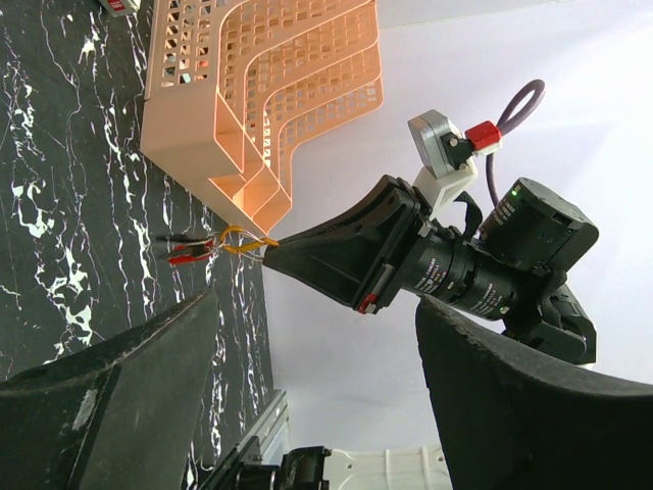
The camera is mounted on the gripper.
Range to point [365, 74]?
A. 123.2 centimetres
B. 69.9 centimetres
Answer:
B
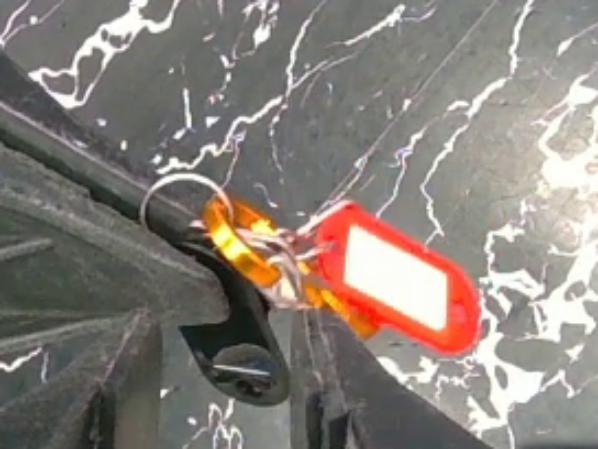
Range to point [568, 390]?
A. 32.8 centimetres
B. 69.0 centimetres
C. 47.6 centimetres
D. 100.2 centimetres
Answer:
A
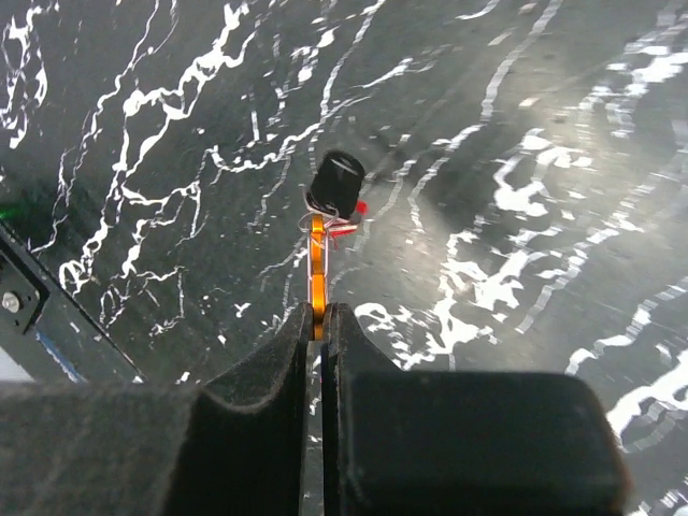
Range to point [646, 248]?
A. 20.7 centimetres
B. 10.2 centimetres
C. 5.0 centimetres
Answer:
A
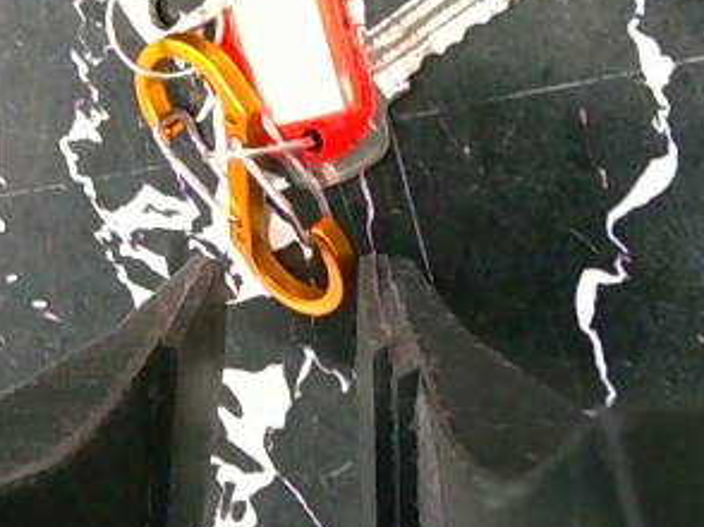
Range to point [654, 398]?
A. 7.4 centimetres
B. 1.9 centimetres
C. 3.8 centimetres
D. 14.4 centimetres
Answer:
D
